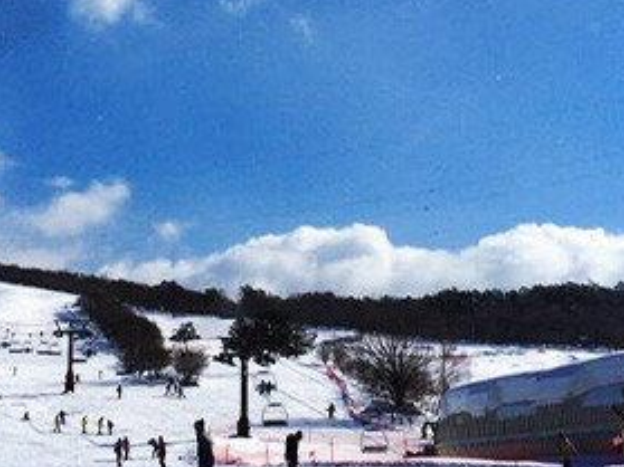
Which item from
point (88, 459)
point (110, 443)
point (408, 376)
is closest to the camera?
point (88, 459)

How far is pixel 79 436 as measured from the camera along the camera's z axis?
4871 centimetres

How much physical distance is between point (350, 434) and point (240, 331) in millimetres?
9367

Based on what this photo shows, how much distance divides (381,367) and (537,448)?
112 ft

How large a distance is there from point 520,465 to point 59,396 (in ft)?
158

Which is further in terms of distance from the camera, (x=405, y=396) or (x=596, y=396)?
(x=405, y=396)

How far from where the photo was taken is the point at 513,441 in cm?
4845

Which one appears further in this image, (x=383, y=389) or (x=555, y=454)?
(x=383, y=389)

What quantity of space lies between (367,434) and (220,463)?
25.9m

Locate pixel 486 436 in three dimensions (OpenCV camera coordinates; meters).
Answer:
(8.99, 10.61, 50.62)

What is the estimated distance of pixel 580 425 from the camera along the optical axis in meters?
43.9

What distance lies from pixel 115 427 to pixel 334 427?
1546 centimetres

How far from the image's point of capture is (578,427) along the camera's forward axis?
4413cm

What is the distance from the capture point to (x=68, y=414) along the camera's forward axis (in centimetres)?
5924

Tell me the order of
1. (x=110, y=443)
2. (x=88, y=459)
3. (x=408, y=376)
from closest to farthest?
1. (x=88, y=459)
2. (x=110, y=443)
3. (x=408, y=376)

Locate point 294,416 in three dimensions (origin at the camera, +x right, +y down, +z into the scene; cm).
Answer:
(-137, 1323, 6877)

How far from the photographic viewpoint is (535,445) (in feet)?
152

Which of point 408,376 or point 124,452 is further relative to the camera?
point 408,376

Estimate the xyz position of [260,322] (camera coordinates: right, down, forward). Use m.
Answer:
(-3.36, 5.74, 60.93)

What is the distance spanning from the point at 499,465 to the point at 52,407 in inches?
1652

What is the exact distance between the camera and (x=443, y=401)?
2212 inches

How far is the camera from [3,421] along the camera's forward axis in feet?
178

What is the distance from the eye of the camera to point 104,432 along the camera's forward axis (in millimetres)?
52895
